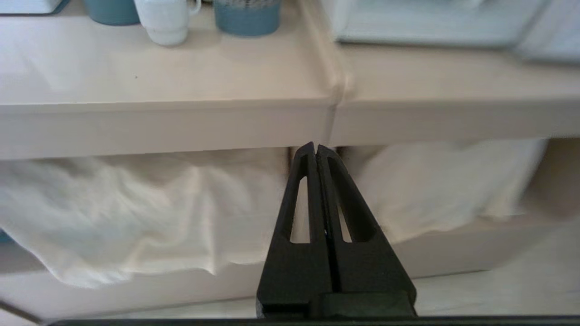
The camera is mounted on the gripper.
[INFO] the point at (454, 275) depth (cm): 119
[INFO] the point at (252, 83) z distance from camera (cm): 43
[INFO] the point at (510, 198) camera distance (cm): 85
[INFO] the point at (218, 248) ↔ the point at (507, 227) distance (cm): 86
[INFO] the point at (490, 234) depth value (cm): 91
[INFO] line length the point at (192, 111) to the point at (510, 198) (cm): 91
[INFO] front-most of the point at (507, 227), the point at (218, 248): point at (218, 248)
